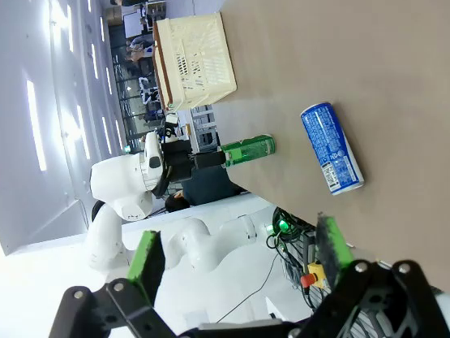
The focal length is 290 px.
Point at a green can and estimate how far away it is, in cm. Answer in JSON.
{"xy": [246, 150], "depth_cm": 66.6}
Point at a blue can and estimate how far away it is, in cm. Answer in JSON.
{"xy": [336, 161], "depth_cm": 39.6}
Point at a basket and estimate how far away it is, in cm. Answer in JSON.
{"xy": [192, 62], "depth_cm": 81.3}
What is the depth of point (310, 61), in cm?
47.3
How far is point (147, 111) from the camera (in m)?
5.278
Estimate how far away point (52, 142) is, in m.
3.080
